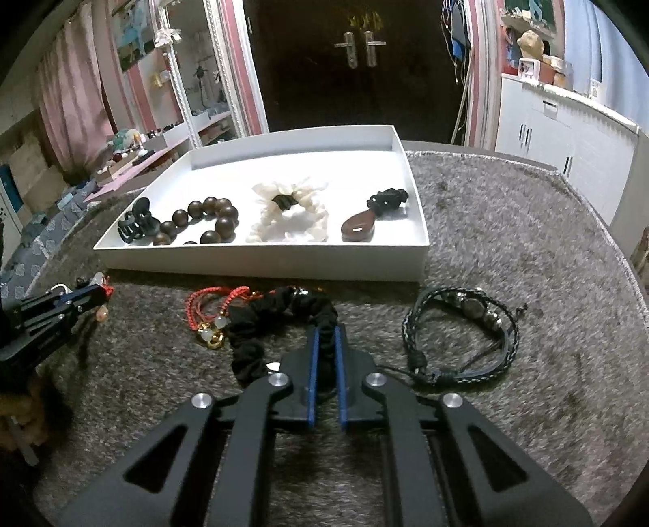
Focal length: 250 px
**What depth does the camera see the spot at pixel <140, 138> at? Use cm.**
118.7 centimetres.

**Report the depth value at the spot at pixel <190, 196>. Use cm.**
29.0 centimetres.

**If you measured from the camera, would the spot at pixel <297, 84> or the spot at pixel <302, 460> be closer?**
The spot at pixel <302, 460>.

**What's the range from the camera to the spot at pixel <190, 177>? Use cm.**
34.1 centimetres.

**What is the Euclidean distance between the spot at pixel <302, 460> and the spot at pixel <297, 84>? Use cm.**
186.4 centimetres.

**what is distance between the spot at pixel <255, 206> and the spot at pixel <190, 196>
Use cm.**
12.5 centimetres.

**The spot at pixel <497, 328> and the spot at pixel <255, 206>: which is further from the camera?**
The spot at pixel <255, 206>.

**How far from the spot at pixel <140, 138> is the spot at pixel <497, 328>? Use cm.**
195.3 centimetres.

